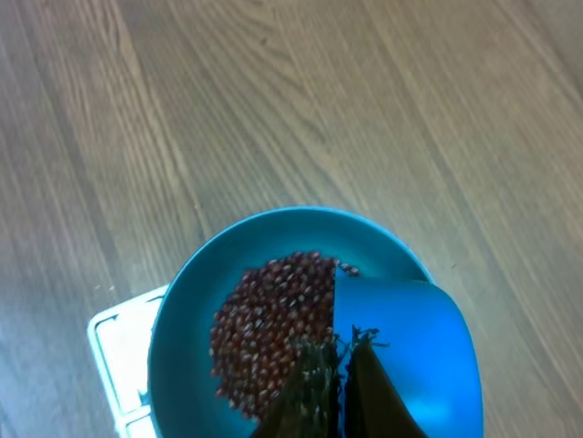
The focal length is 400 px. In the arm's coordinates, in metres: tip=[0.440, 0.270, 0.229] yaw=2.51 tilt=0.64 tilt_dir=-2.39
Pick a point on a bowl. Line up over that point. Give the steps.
Bowl: pixel (304, 228)
Where the gripper would land: (311, 317)
Error right in the image ≈ -0.008 m
Error up in the image ≈ 0.056 m
Image right, in the arm's axes = (cos(yaw), sin(yaw)) = (cos(2.51), sin(2.51)) = (-0.807, 0.590)
Image up, in the arm's axes = (-sin(yaw), cos(yaw)) = (-0.590, -0.807)
Move = error right × image right + error up × image up = -0.008 × (-0.807, 0.590) + 0.056 × (-0.590, -0.807) = (-0.027, -0.050) m
New position = tip + move = (0.440, 0.270) + (-0.027, -0.050) = (0.413, 0.220) m
Distance to move = √((-0.027)² + (-0.050)²) = 0.057 m
Already lined up (within 0.02 m)? 0.057 ≥ 0.02, so no
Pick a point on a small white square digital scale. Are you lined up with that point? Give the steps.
Small white square digital scale: pixel (120, 327)
Where the gripper would land: (311, 317)
Error right in the image ≈ -0.138 m
Error up in the image ≈ -0.010 m
Image right, in the arm's axes = (cos(yaw), sin(yaw)) = (cos(2.51), sin(2.51)) = (-0.807, 0.590)
Image up, in the arm's axes = (-sin(yaw), cos(yaw)) = (-0.590, -0.807)
Move = error right × image right + error up × image up = -0.138 × (-0.807, 0.590) + (-0.010) × (-0.590, -0.807) = (0.117, -0.073) m
New position = tip + move = (0.440, 0.270) + (0.117, -0.073) = (0.557, 0.197) m
Distance to move = √(0.117² + (-0.073)²) = 0.138 m
Lined up (within 0.02 m)? 0.138 ≥ 0.02, so no
